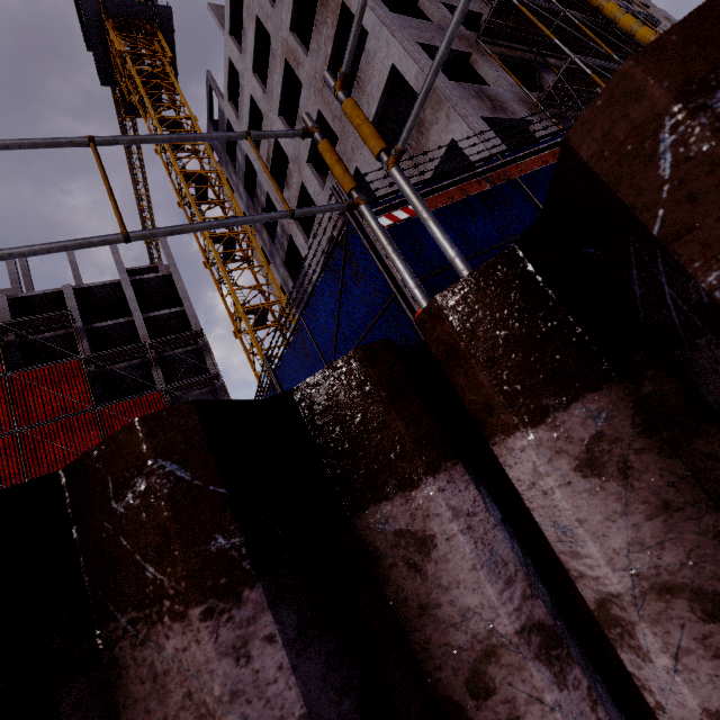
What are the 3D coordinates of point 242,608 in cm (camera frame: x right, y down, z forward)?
(-20, 41, 60)

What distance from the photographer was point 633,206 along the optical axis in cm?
49

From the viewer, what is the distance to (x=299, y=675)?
59cm

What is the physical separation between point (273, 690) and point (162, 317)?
115 feet

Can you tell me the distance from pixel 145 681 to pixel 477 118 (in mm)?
13893

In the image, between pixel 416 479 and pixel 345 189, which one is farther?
pixel 345 189

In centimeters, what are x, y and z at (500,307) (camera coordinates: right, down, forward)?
(31, -12, 81)

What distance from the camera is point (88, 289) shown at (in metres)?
29.9

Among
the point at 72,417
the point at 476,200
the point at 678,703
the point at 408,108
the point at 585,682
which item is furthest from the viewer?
the point at 72,417

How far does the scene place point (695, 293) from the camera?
0.47 m

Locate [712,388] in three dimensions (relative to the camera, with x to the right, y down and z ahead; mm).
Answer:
(543, 44, 555)

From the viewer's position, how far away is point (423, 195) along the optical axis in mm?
3678

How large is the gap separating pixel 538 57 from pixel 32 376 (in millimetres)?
34617

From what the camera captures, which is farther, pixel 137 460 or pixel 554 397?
pixel 554 397

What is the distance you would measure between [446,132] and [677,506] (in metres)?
13.7

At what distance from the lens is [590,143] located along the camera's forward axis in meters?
0.51

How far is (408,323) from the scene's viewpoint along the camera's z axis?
3.79 m

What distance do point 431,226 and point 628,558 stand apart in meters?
1.17

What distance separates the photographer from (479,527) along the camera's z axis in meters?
0.80

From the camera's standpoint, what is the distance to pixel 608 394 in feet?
2.33

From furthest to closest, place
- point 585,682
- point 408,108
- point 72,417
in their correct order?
point 72,417
point 408,108
point 585,682

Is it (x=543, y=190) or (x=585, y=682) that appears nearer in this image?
(x=585, y=682)

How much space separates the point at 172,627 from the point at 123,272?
122ft
